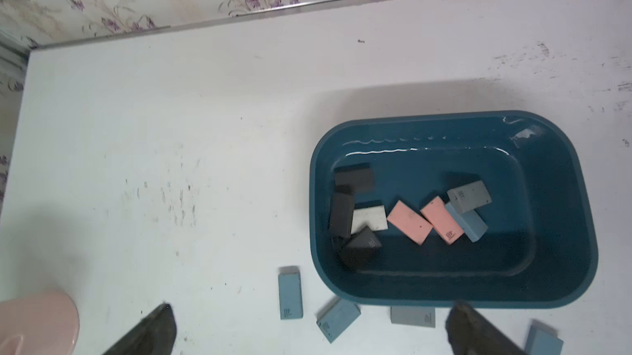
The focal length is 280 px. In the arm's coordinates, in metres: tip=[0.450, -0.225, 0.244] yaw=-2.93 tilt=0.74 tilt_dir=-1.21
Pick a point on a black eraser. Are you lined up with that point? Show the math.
Black eraser: at (343, 204)
Going straight down, the gripper lands at: (340, 263)
Offset right in the image ≈ 0.006 m
Offset up in the image ≈ 0.060 m
Image right, in the arm's axes = (cos(yaw), sin(yaw)) = (cos(-2.93), sin(-2.93)) = (-0.978, -0.210)
Image up, in the arm's axes = (-sin(yaw), cos(yaw)) = (0.210, -0.978)
Move = offset right × image right + offset up × image up = 0.006 × (-0.978, -0.210) + 0.060 × (0.210, -0.978) = (0.007, -0.060) m
New position = tip + move = (0.450, -0.225) + (0.007, -0.060) = (0.457, -0.285) m
Length of the move = √(0.007² + (-0.060)²) = 0.060 m
Lined up (within 0.02 m)? 0.060 ≥ 0.02, so no
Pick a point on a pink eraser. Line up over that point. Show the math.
Pink eraser: at (403, 216)
Going straight down, the gripper lands at: (340, 263)
Offset right in the image ≈ 0.071 m
Offset up in the image ≈ 0.047 m
Image right, in the arm's axes = (cos(yaw), sin(yaw)) = (cos(-2.93), sin(-2.93)) = (-0.978, -0.210)
Image up, in the arm's axes = (-sin(yaw), cos(yaw)) = (0.210, -0.978)
Move = offset right × image right + offset up × image up = 0.071 × (-0.978, -0.210) + 0.047 × (0.210, -0.978) = (-0.060, -0.061) m
New position = tip + move = (0.450, -0.225) + (-0.060, -0.061) = (0.390, -0.286) m
Length of the move = √((-0.060)² + (-0.061)²) = 0.086 m
Lined up already (within 0.02 m)? 0.086 ≥ 0.02, so no
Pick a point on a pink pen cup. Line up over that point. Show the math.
Pink pen cup: at (12, 340)
Going straight down, the gripper lands at: (340, 263)
Offset right in the image ≈ -0.327 m
Offset up in the image ≈ -0.065 m
Image right, in the arm's axes = (cos(yaw), sin(yaw)) = (cos(-2.93), sin(-2.93)) = (-0.978, -0.210)
Image up, in the arm's axes = (-sin(yaw), cos(yaw)) = (0.210, -0.978)
Move = offset right × image right + offset up × image up = -0.327 × (-0.978, -0.210) + (-0.065) × (0.210, -0.978) = (0.306, 0.132) m
New position = tip + move = (0.450, -0.225) + (0.306, 0.132) = (0.756, -0.093) m
Length of the move = √(0.306² + 0.132²) = 0.333 m
Lined up already (within 0.02 m)? 0.333 ≥ 0.02, so no
